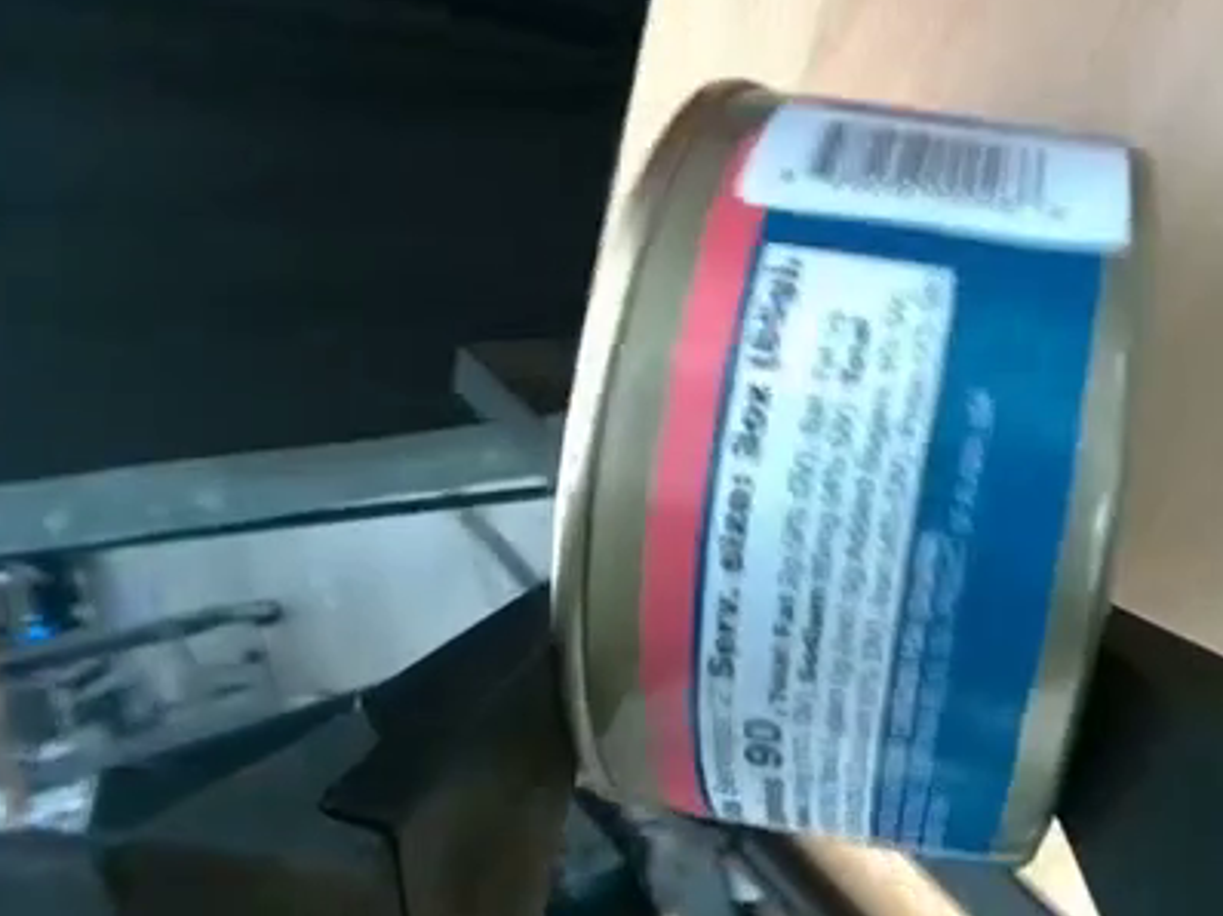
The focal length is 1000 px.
Prompt: Longest side of the plain-lidded tin at pixel (840, 459) — how long? Answer in cm. Just the number.
Response: 6.2

